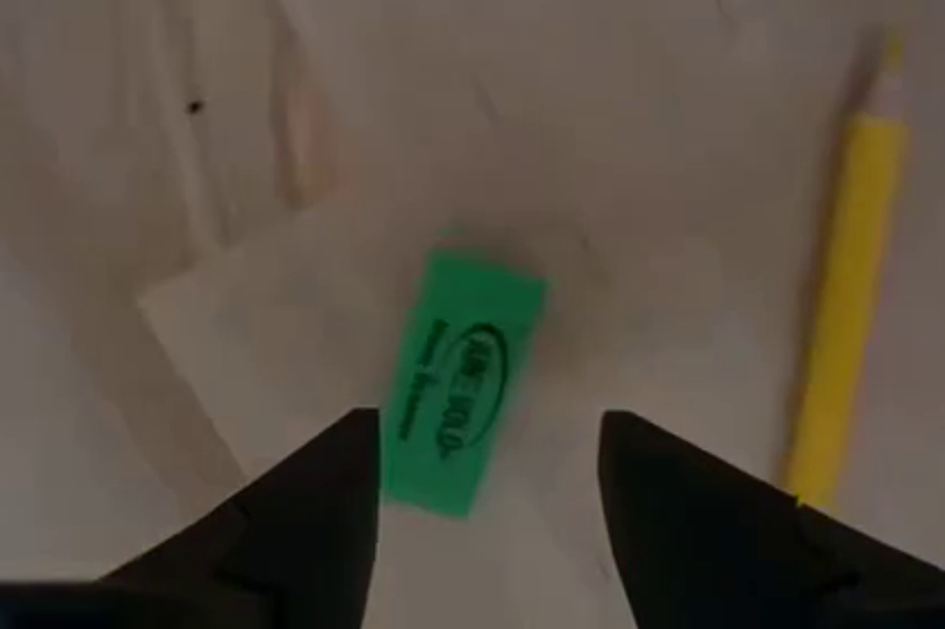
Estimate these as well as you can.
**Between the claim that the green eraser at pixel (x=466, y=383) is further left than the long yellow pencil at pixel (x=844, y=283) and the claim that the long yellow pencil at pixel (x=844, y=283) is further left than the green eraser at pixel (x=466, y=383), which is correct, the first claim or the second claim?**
the first claim

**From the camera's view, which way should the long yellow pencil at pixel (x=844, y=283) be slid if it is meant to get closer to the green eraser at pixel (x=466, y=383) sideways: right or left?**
left

